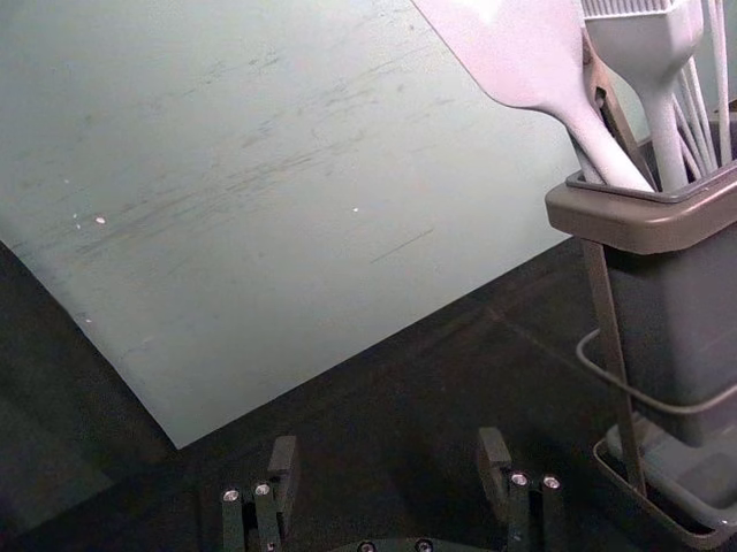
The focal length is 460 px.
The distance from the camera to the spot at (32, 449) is 53.0cm.
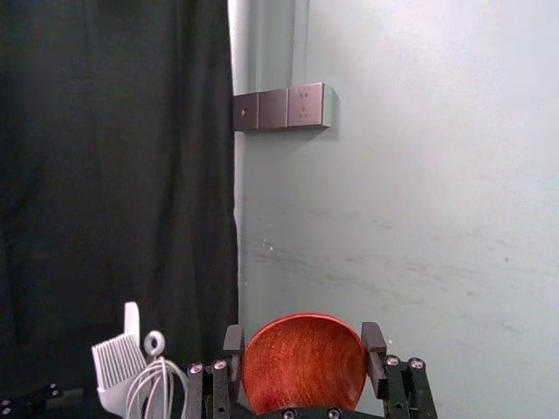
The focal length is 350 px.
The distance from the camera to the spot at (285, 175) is 82.0cm.
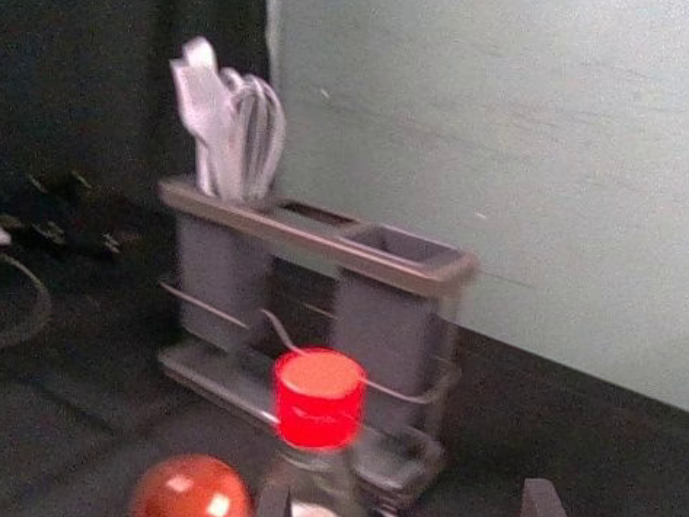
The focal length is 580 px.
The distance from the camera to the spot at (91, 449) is 39.3cm.
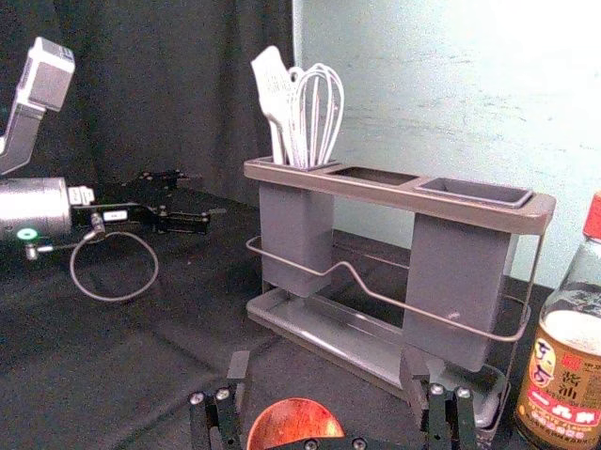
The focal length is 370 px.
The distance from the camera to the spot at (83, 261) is 49.4cm.
